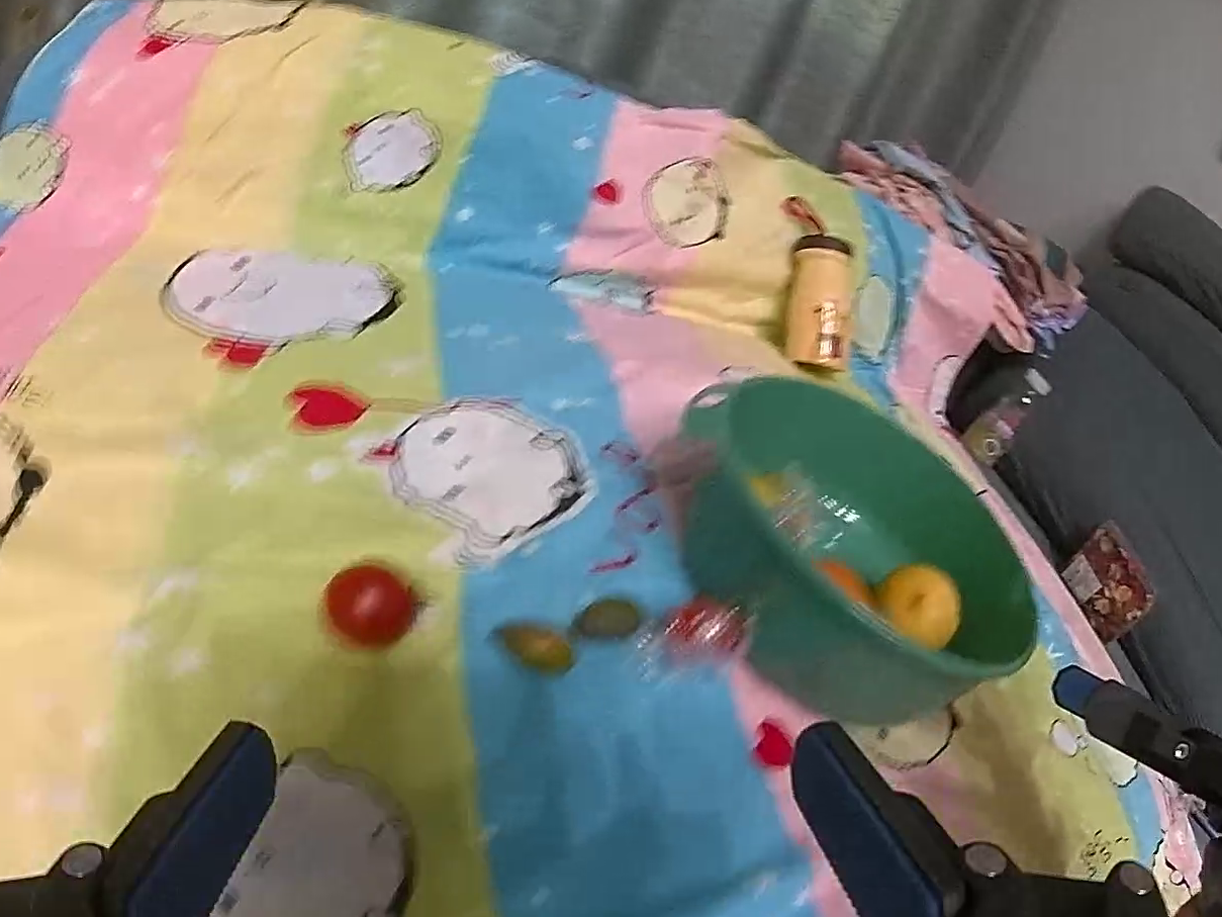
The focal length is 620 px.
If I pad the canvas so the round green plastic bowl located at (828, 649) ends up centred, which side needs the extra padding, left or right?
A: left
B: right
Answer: B: right
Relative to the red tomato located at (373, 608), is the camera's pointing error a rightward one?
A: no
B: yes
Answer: B: yes
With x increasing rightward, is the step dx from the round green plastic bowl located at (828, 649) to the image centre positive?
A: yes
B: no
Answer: B: no
